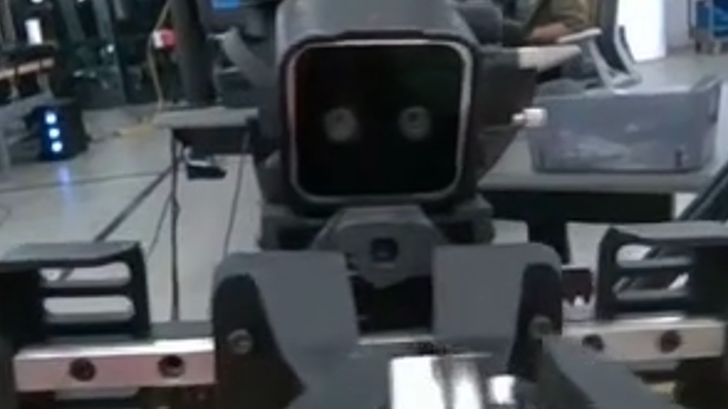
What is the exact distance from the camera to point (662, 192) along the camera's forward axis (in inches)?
31.85

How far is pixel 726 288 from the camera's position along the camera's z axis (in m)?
0.197

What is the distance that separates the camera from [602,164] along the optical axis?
86.3cm

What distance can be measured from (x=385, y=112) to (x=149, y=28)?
608.1 centimetres

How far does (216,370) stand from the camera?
0.570 ft

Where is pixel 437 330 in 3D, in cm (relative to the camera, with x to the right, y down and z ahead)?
(1.5, 2.6, 16.4)

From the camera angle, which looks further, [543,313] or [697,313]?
[697,313]

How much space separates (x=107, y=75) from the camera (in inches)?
232.85

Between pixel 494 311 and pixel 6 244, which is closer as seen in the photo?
pixel 494 311

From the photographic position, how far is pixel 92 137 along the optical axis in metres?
6.031

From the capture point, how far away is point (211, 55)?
1162 millimetres

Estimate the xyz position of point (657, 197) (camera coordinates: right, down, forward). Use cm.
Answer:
(30.2, -0.7, 81.4)

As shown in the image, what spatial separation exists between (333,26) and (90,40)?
608.8 cm

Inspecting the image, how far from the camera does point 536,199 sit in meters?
0.872

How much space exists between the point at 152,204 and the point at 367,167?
14.857 feet

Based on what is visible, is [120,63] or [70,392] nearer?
[70,392]

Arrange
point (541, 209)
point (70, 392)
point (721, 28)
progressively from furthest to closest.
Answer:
point (721, 28), point (541, 209), point (70, 392)

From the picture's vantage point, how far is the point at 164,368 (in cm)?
18.7

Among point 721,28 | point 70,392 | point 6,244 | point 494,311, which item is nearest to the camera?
point 494,311

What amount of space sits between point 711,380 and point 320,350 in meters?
0.105

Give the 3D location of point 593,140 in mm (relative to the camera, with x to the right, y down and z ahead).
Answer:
(250, -70, 868)

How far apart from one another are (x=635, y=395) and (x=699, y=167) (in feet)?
2.640

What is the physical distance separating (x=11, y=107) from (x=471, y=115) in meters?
5.978
